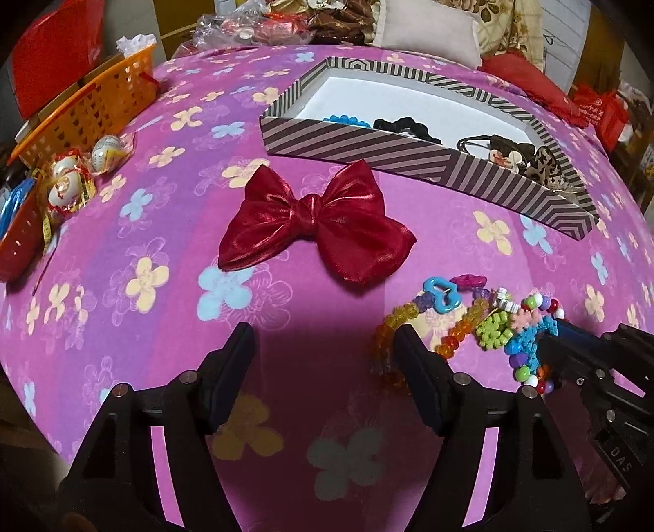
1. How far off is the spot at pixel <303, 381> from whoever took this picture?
11.2 cm
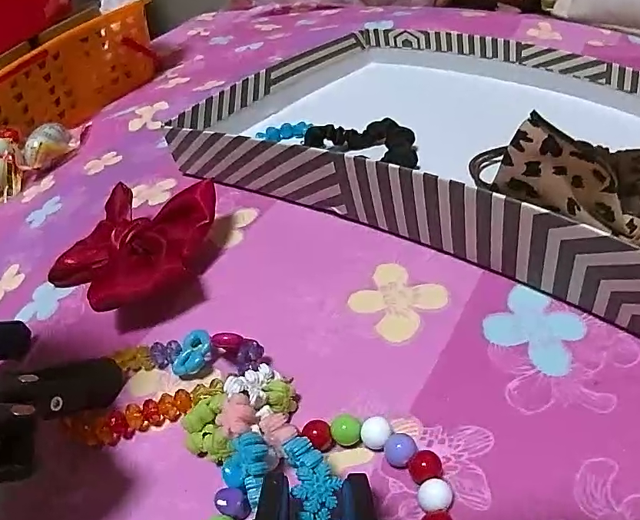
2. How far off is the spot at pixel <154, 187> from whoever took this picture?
30.8 cm
